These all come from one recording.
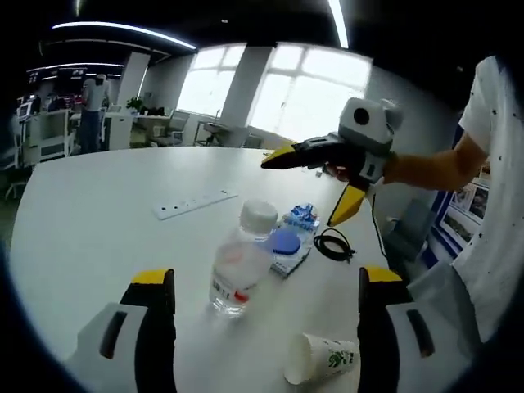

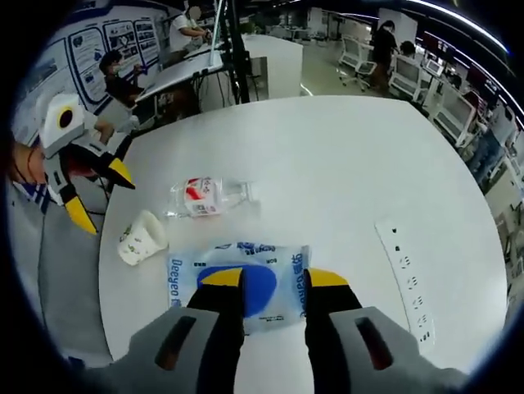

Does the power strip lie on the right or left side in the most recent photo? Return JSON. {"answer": "right"}
